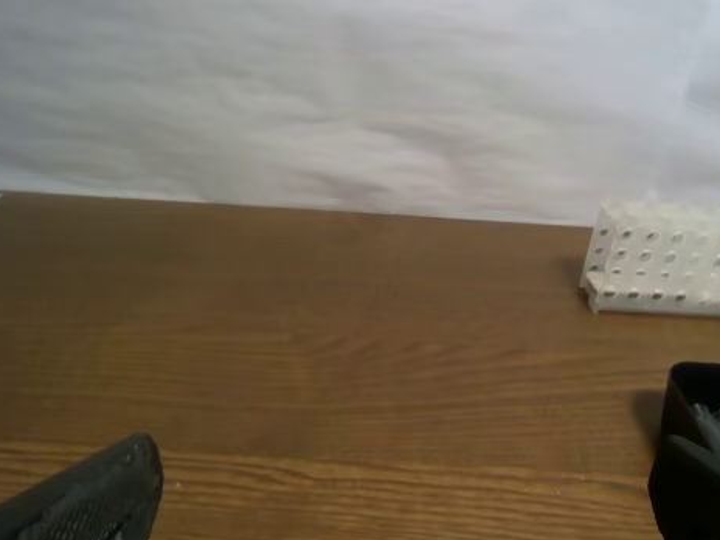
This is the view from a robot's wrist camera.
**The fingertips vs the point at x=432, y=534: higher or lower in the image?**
higher

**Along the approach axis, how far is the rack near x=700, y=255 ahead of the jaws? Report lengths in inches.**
13.2in

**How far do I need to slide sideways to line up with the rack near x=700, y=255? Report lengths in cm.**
24.9cm to the right

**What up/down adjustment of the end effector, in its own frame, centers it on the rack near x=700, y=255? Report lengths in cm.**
9.8cm down

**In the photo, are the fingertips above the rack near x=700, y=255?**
no

